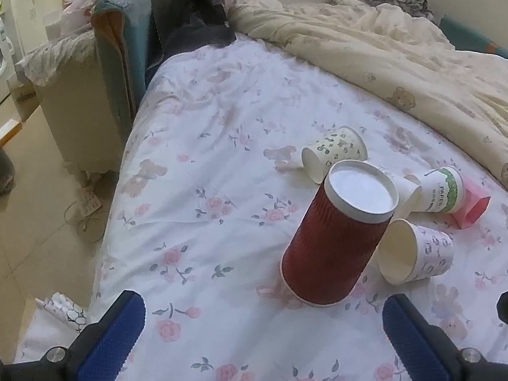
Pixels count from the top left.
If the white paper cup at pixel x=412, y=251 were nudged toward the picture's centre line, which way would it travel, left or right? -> left
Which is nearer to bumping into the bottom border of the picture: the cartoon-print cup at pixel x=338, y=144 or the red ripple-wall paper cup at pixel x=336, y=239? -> the red ripple-wall paper cup
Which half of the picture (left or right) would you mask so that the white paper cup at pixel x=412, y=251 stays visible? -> left
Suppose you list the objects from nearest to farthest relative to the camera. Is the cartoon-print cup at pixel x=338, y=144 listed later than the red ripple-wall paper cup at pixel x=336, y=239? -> yes
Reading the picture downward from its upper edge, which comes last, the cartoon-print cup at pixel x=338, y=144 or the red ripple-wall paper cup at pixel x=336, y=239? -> the red ripple-wall paper cup
